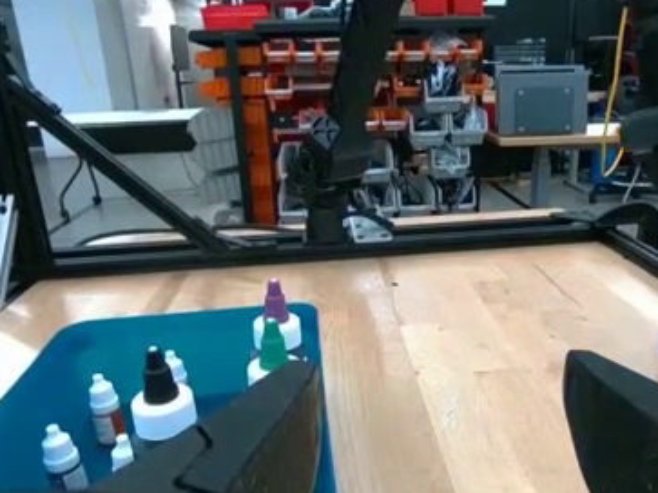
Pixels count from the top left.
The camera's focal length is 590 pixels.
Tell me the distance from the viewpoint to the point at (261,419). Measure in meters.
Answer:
0.075 meters.
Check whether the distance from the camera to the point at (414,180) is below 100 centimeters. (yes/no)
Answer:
No.
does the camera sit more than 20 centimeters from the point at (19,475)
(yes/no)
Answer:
Yes.
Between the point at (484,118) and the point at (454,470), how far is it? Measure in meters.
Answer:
2.061 meters.
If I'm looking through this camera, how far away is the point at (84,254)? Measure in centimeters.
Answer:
78.7 centimeters.
